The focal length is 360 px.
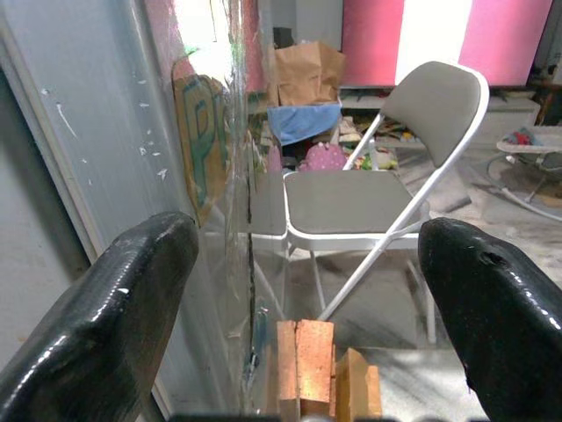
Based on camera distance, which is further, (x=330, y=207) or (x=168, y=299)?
(x=330, y=207)

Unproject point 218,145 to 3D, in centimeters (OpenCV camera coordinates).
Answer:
(-2.7, -2.7, 14.3)

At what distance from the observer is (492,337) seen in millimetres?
70

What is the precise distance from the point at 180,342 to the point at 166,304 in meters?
0.05

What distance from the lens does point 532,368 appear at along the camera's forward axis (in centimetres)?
6.1

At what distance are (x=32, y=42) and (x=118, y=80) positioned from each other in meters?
0.02

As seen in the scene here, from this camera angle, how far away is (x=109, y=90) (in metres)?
0.09

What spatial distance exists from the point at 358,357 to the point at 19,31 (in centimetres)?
95.7

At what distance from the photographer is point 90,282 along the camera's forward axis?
2.57 inches

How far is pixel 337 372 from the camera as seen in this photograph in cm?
89.0

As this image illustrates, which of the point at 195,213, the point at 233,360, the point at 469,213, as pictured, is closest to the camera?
the point at 195,213

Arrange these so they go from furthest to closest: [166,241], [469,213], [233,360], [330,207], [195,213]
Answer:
[469,213] > [330,207] > [233,360] > [195,213] > [166,241]

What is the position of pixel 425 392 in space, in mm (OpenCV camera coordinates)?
(350, 445, 887)

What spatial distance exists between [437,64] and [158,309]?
963mm

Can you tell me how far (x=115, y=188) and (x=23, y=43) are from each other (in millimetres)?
40

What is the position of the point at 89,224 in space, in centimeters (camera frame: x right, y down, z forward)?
(-5.6, 0.3, 10.3)

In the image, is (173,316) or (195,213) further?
(195,213)

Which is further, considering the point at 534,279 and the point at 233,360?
the point at 233,360

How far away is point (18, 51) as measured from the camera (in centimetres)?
8.4

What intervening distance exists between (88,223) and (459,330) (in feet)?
0.34

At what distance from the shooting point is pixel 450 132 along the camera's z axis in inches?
28.85

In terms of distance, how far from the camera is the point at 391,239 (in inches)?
31.44

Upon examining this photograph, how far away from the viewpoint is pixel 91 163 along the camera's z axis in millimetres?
98
